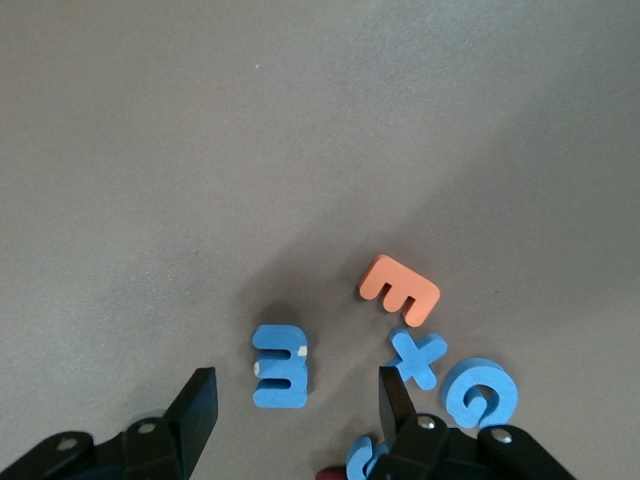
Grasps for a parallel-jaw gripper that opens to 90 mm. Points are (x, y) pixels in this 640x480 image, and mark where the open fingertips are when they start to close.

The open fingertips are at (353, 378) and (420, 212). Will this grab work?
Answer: Yes

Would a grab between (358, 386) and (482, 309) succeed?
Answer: Yes

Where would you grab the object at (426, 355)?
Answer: [[354, 354], [463, 262]]

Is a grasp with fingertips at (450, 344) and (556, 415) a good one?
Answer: No

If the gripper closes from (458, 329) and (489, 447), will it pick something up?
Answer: No

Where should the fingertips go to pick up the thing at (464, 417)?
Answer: [[425, 420], [525, 356]]

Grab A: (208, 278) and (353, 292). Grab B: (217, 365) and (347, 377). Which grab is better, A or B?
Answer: B

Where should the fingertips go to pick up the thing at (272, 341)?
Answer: [[233, 363], [331, 364]]

